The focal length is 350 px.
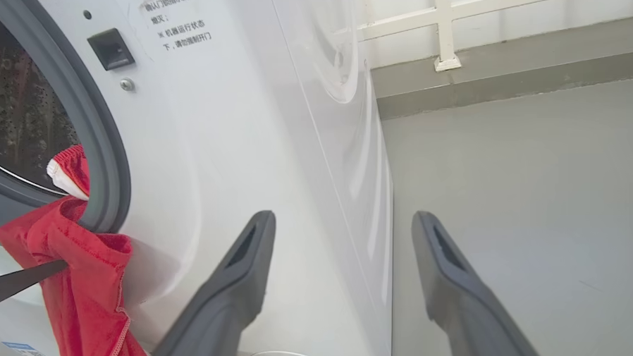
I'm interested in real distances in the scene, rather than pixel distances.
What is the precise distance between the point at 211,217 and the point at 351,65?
0.266 metres

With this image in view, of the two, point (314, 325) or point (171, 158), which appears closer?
point (171, 158)

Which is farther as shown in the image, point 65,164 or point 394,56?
point 394,56

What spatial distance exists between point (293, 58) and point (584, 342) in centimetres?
48.0

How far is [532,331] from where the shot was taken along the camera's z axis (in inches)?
17.18

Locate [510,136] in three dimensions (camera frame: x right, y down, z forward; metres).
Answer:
(0.453, -0.096, 0.776)

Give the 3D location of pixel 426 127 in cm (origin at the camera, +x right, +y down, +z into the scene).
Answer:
(30.0, -13.4, 91.2)

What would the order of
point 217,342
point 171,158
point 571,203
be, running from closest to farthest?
point 217,342
point 171,158
point 571,203

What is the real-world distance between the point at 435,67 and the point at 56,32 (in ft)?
3.134

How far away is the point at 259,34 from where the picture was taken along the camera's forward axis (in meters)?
0.182

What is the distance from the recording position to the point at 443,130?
34.66 inches

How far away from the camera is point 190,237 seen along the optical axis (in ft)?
0.930

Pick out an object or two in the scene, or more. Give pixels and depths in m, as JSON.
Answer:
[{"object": "white railing", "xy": [445, 3], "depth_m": 0.872}, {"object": "hanging clothes", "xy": [87, 307], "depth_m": 0.343}]

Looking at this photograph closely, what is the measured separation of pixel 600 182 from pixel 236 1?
2.307 ft

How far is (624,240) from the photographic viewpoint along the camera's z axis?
49.3cm

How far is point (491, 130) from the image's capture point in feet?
2.680

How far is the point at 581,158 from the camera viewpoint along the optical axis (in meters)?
0.653

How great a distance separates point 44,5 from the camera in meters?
0.203
